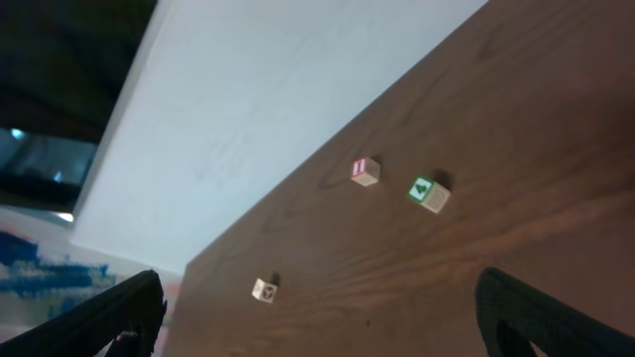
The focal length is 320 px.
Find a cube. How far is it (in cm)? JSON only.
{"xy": [265, 289], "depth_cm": 55.6}
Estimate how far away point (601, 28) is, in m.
0.307
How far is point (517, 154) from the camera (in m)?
0.320
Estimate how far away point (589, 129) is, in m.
0.277
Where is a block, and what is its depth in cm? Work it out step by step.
Location: (429, 193)
Endpoints: (413, 185), (445, 203)
Apparent size = sqrt((445 - 413)^2 + (203 - 185)^2) = 37 px
Actual size: about 4.1 cm
Depth = focal length * actual size / apparent size = 320 * 4.1 / 37 = 35.5 cm
